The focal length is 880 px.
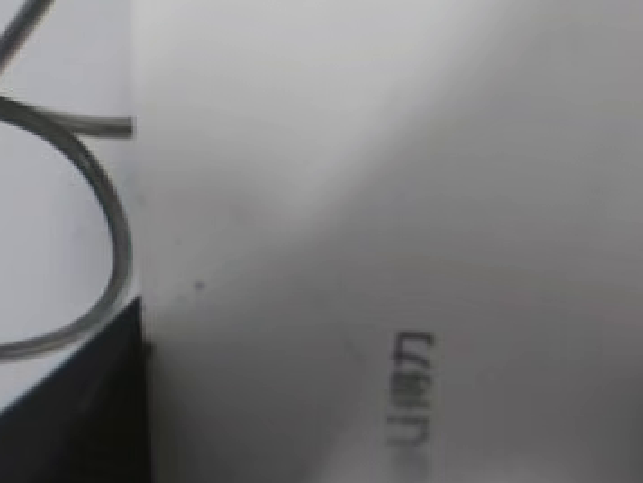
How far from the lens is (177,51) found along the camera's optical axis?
3.70 inches

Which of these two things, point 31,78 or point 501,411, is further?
point 31,78

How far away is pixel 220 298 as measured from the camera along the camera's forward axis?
0.099 metres

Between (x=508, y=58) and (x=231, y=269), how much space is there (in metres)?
0.037

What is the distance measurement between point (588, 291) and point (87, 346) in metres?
0.056

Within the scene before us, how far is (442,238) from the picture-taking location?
0.307 feet

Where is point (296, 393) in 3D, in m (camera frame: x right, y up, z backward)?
(-0.003, -0.017, -0.100)

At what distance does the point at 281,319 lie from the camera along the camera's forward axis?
98 millimetres

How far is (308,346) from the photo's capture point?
99 millimetres

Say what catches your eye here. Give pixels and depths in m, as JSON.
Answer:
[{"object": "eraser", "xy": [416, 188], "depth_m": 0.092}]

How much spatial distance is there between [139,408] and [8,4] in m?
0.094

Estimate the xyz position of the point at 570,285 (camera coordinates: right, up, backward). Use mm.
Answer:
(27, -5, -93)

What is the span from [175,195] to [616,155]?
0.155ft

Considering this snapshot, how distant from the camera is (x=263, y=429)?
0.102 meters

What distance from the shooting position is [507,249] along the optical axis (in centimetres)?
9.3

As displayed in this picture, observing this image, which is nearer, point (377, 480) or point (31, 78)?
point (377, 480)

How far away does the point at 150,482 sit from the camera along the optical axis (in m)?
0.107
